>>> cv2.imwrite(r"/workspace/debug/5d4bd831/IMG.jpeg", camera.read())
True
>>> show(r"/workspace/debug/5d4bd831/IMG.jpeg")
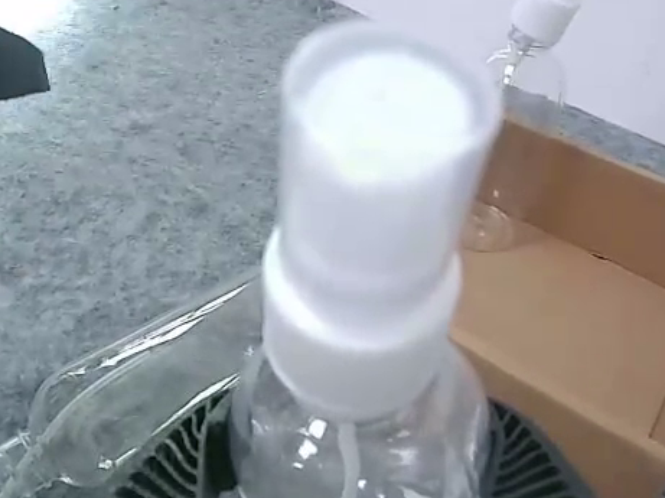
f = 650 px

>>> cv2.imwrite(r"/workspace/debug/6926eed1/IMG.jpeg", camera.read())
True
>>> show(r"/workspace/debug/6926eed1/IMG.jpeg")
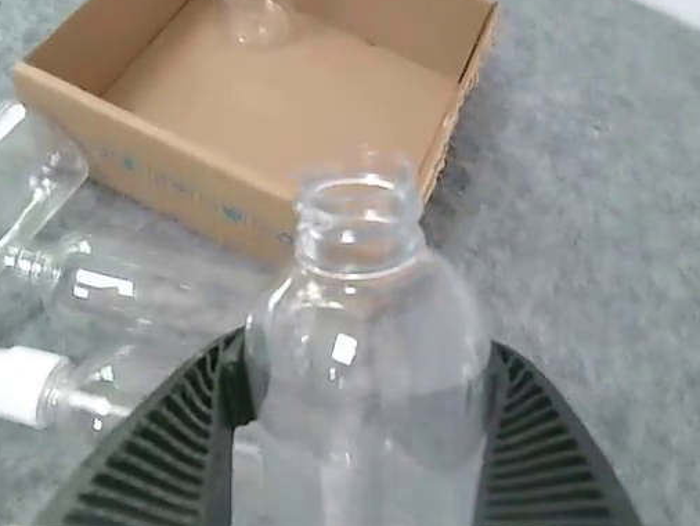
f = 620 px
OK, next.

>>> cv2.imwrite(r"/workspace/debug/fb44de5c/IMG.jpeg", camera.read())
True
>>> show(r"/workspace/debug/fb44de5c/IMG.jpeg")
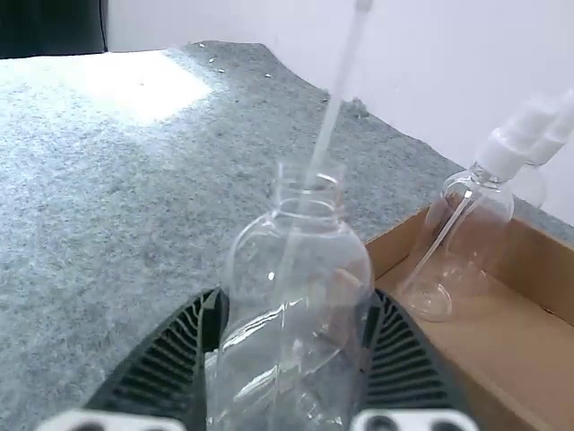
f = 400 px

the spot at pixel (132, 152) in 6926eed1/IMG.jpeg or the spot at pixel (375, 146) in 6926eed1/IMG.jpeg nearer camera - the spot at pixel (132, 152) in 6926eed1/IMG.jpeg
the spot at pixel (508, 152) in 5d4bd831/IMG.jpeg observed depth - 30.1 centimetres
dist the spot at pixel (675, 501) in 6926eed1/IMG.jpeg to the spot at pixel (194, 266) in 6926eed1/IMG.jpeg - 21.7 centimetres
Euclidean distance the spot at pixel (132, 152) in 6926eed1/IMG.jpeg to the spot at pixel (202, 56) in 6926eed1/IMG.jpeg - 10.5 centimetres
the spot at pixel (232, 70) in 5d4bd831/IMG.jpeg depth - 44.8 centimetres
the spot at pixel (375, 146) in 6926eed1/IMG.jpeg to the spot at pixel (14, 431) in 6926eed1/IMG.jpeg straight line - 20.3 centimetres
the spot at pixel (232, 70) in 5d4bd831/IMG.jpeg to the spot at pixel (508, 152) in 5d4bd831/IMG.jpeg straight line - 22.2 centimetres
